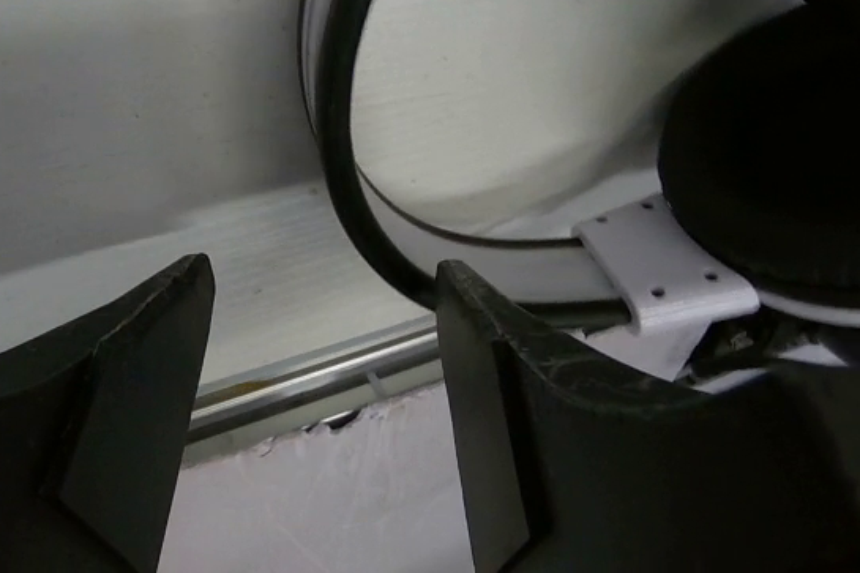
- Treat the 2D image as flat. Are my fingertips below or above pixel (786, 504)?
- above
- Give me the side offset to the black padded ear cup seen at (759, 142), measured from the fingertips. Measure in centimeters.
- 12.6 centimeters to the right
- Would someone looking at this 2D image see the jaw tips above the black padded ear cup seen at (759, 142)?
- no
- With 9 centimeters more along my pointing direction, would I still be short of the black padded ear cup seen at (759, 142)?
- no
